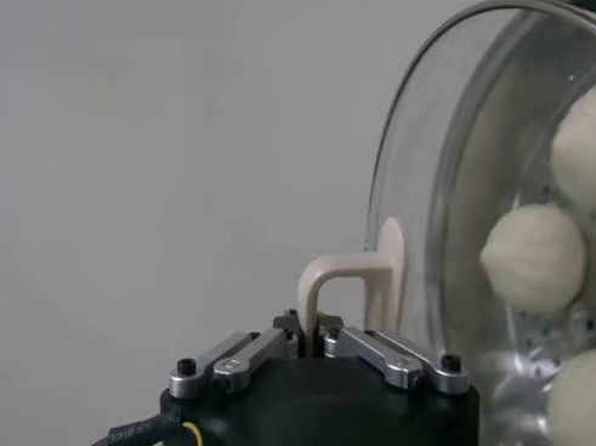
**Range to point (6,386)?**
57.3 cm.

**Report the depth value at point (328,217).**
54.9 cm.

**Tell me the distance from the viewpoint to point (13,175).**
54.9 cm.

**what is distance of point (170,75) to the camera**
53.4 cm.

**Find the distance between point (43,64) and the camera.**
53.6 cm.

